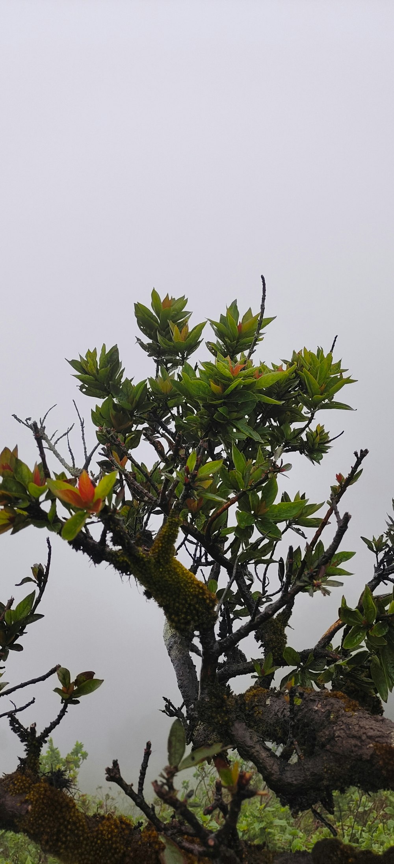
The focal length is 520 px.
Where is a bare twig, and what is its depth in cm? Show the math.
Position in the image: (284, 596)
Endpoints: (217, 655), (348, 522)
Size in the image = √((348 − 217)² + (655 − 522)²) = 187 px
True size ≈ 39.0 cm
Distance = focal length × true size / size in the image = 520 × 39.0 / 187 = 108.4 cm
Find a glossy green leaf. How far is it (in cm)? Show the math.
Position in the image: (176, 743)
Endpoints: (175, 766), (178, 719)
Size in the image = √((178 − 175)² + (766 − 719)²) = 47 px
True size ≈ 7.6 cm
Distance = focal length × true size / size in the image = 520 × 7.6 / 47 = 84.1 cm
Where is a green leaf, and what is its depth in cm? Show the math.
Position in the image: (201, 755)
Endpoints: (178, 766), (231, 744)
Size in the image = √((231 − 178)² + (766 − 744)²) = 57 px
True size ≈ 8.8 cm
Distance = focal length × true size / size in the image = 520 × 8.8 / 57 = 80.3 cm
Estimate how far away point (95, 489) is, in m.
0.898
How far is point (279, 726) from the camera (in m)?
1.195
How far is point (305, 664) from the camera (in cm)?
136.5
